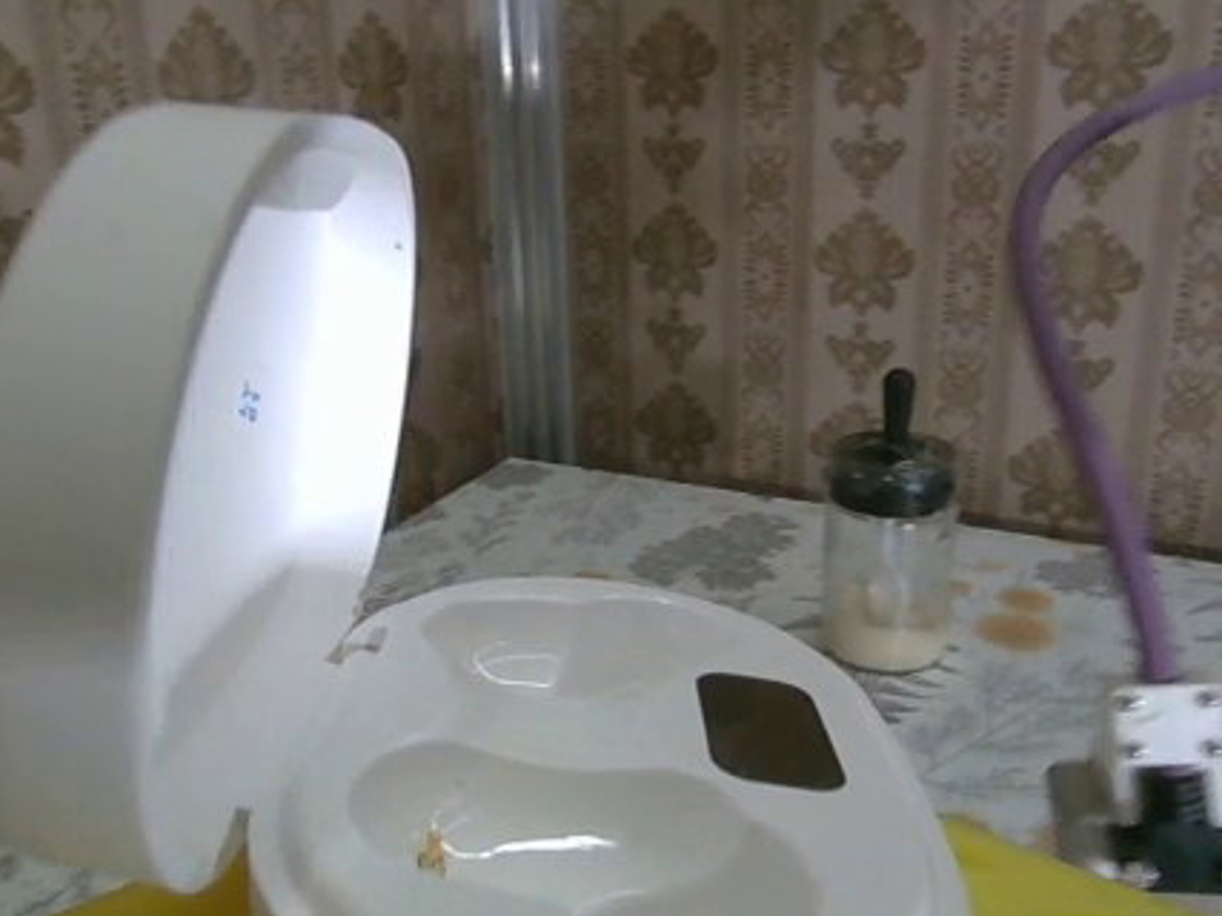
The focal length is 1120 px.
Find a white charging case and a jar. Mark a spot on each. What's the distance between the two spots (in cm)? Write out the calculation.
White charging case: at (602, 868), depth ≈ 6.1 cm
Jar: at (888, 525), depth ≈ 53.7 cm
Gap across the image ≈ 14.3 cm
Depth gap = 53.7 − 6.1 = 47.6 cm
Straight-line distance = √(gap across the image² + depth gap²) = √(14.3² + 47.6²) = 49.7 cm
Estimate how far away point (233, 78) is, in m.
0.608
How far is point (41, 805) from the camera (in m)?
0.054
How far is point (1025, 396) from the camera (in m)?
0.741
